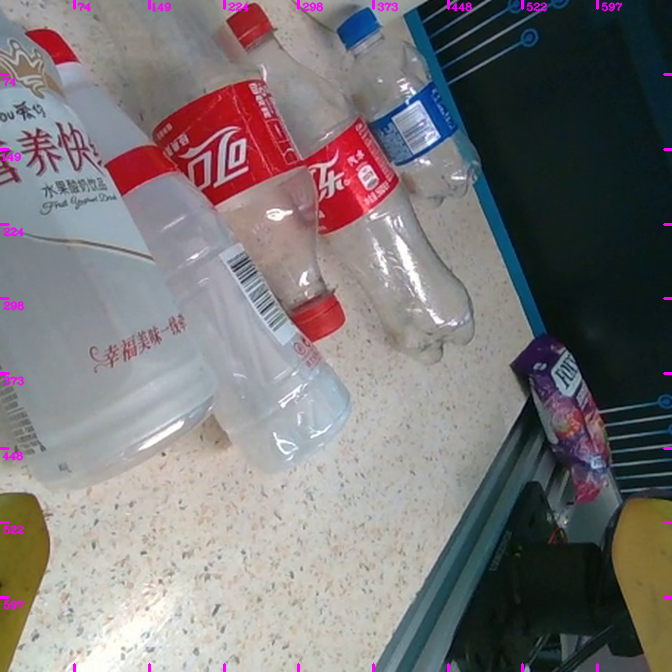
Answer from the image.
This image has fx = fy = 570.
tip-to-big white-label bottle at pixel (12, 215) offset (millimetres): left 92, up 25, forward 91
